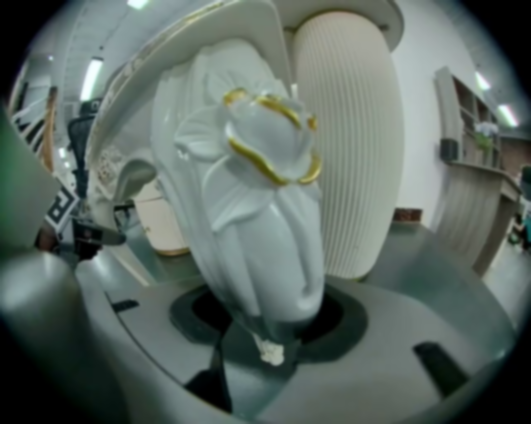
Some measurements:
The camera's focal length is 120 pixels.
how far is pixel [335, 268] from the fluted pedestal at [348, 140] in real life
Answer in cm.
24.1
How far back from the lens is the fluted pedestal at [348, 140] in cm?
14.3
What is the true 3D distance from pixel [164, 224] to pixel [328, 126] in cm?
50.2
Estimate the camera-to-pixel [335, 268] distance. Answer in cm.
23.6
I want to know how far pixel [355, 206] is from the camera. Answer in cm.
16.9
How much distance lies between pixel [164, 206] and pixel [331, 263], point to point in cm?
48.2
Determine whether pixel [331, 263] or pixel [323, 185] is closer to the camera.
pixel [323, 185]
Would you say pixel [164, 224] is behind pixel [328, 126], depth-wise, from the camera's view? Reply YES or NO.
YES.
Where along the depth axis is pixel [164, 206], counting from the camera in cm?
32.9
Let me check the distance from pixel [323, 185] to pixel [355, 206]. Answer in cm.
6.2
